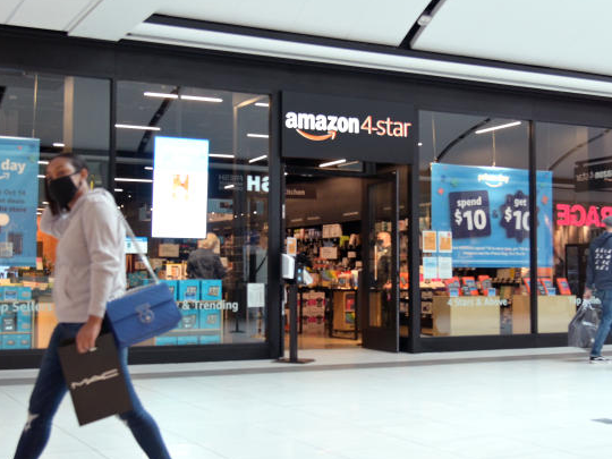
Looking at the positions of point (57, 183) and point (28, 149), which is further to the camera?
point (28, 149)

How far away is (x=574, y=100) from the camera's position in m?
11.6

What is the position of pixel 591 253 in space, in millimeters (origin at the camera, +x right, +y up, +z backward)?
(3060, -255, -9456)

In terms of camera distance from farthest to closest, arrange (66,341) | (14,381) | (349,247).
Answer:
(349,247) → (14,381) → (66,341)

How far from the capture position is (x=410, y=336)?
1032 centimetres

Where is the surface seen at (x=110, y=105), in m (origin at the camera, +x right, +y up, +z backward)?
(-1.97, 1.24, -8.77)

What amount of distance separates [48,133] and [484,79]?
5.24 metres

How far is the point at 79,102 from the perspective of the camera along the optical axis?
28.4ft

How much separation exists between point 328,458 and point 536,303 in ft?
23.4

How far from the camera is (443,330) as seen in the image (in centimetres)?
1058

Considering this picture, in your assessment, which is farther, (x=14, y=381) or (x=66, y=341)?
(x=14, y=381)

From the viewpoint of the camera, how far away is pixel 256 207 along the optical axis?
31.1 feet

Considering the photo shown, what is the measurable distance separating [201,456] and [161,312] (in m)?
1.49

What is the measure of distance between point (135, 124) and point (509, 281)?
5078 mm

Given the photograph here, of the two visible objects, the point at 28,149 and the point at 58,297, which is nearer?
the point at 58,297

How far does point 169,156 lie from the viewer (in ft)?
29.7

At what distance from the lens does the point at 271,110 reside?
9.65m

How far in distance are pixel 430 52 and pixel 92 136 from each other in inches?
151

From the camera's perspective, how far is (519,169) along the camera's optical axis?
36.7 ft

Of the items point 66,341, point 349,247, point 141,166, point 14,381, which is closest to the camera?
point 66,341

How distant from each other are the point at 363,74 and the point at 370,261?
231 centimetres

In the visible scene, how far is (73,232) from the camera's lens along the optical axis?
335cm

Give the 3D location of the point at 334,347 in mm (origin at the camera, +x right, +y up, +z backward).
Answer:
(361, -1478, -11023)
